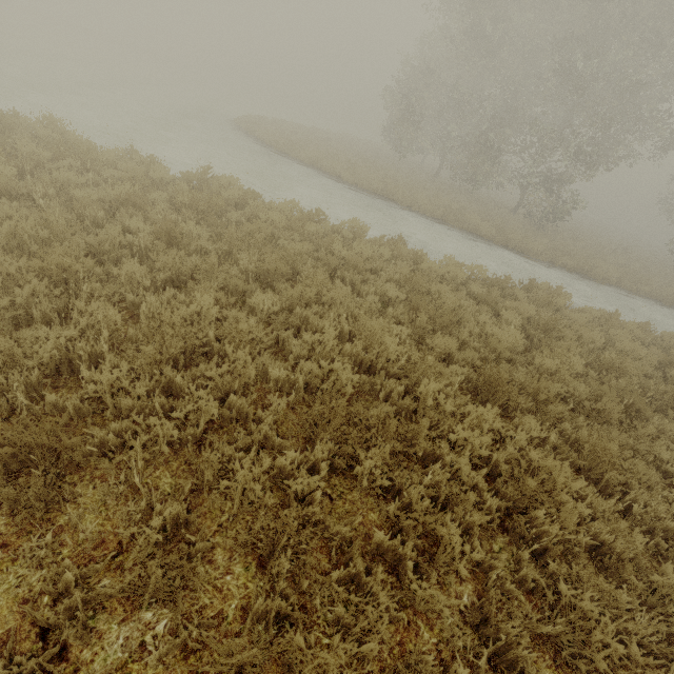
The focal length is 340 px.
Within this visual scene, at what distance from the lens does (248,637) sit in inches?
94.7

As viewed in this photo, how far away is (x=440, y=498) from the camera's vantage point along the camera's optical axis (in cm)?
352

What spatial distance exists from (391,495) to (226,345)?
8.11 ft

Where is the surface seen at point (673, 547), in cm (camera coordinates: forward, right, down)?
(405, 405, 253)

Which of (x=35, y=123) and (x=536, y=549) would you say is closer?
(x=536, y=549)

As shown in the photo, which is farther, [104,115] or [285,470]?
[104,115]

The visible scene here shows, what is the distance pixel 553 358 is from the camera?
6578 millimetres

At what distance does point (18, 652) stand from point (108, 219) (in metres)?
6.73

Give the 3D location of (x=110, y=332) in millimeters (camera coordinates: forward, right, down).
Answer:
(3840, -2586, -54)

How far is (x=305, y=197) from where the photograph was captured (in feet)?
44.5

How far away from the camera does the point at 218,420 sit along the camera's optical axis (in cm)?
378

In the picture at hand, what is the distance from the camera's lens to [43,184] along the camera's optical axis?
20.7 feet

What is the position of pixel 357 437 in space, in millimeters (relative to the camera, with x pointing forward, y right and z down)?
(3637, 222, 1085)

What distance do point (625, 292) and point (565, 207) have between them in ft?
21.6

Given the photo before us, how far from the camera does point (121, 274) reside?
471cm

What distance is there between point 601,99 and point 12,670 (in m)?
25.7

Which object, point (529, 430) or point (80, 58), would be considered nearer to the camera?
point (529, 430)

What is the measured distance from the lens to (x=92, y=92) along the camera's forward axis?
18453mm

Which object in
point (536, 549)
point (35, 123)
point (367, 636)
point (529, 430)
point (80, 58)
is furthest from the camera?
point (80, 58)

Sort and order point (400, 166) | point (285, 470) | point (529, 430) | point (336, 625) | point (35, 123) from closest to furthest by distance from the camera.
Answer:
point (336, 625) < point (285, 470) < point (529, 430) < point (35, 123) < point (400, 166)

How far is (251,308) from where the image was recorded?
560 cm

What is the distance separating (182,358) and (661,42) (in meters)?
23.3
